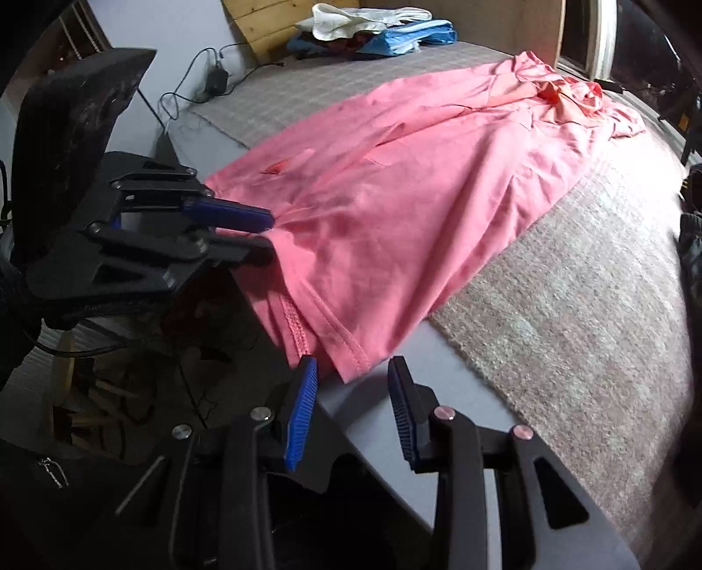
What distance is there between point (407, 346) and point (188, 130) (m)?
It comes to 0.584 m.

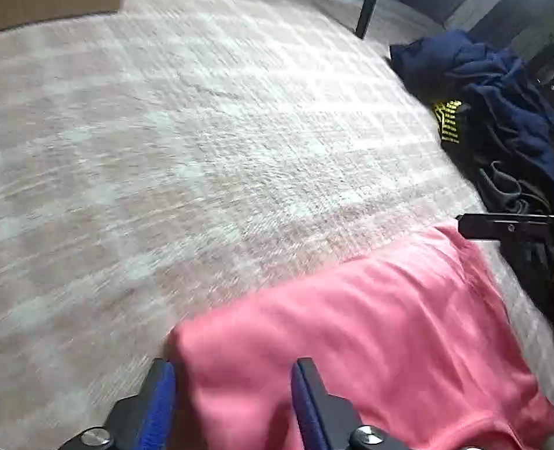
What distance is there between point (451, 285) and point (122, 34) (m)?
It comes to 0.265 m.

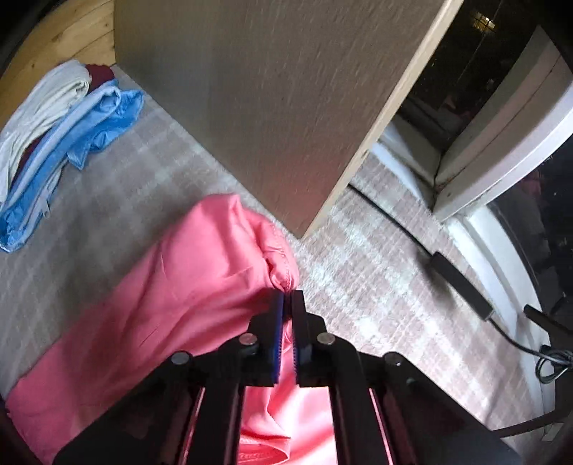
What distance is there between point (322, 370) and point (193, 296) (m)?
It comes to 0.096 m.

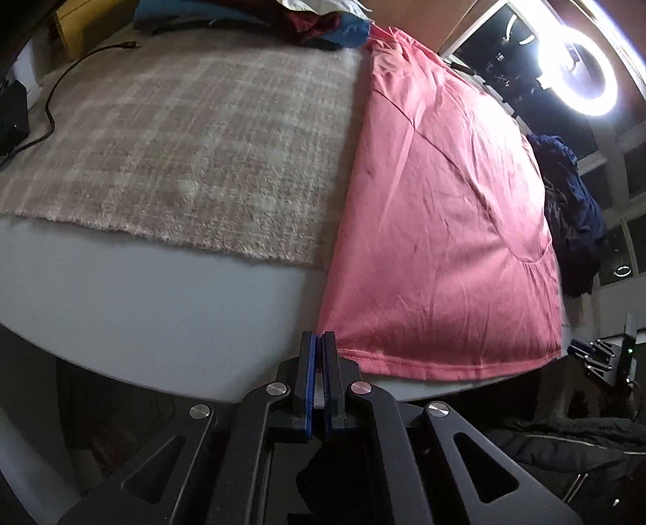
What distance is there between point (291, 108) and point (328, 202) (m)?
It comes to 0.080 m.

